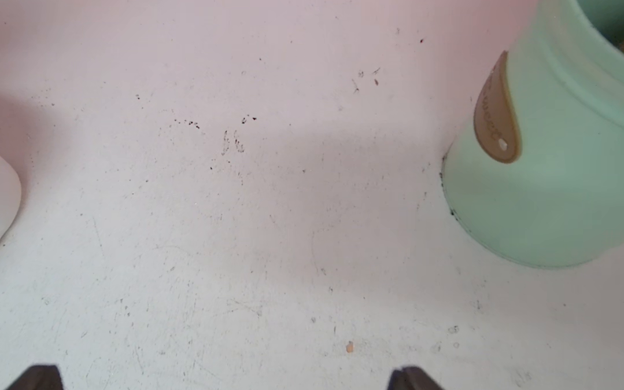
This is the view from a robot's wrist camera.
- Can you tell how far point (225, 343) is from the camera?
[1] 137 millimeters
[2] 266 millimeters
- 2
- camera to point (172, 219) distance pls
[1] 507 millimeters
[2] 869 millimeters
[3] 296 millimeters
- 3
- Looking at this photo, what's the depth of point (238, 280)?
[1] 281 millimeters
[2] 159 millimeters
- 1
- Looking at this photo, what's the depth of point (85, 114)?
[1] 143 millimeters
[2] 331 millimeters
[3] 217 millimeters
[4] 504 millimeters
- 2
